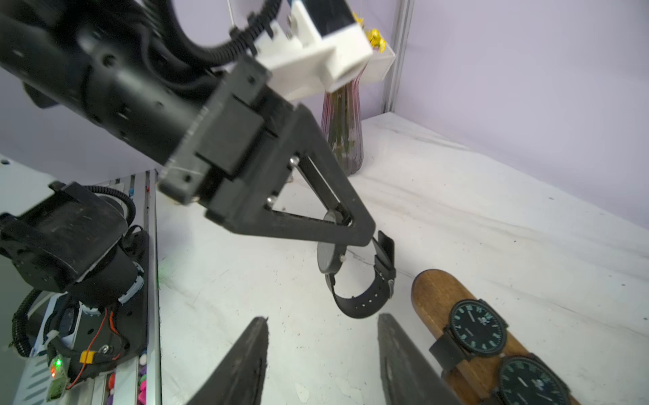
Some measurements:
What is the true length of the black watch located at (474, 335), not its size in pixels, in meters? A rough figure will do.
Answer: That's around 0.06 meters.
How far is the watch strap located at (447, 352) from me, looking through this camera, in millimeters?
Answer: Approximately 193 millimeters.
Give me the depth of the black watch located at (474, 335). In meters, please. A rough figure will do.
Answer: That's 0.19 meters.
